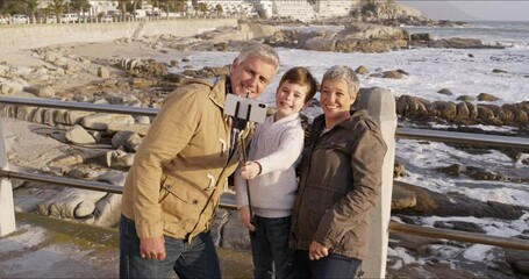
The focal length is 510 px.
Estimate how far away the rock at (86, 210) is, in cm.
632.0
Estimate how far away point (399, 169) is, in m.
10.852
